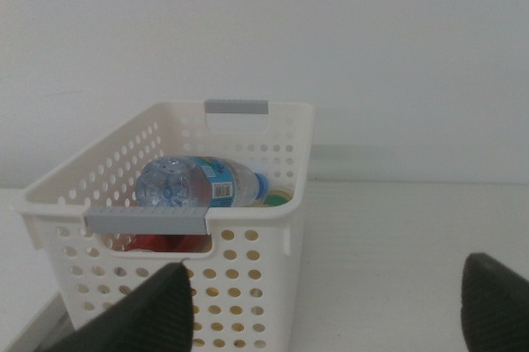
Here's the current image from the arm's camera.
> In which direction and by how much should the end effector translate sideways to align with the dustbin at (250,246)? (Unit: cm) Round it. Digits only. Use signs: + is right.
-4
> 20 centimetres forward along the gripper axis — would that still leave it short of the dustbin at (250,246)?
No
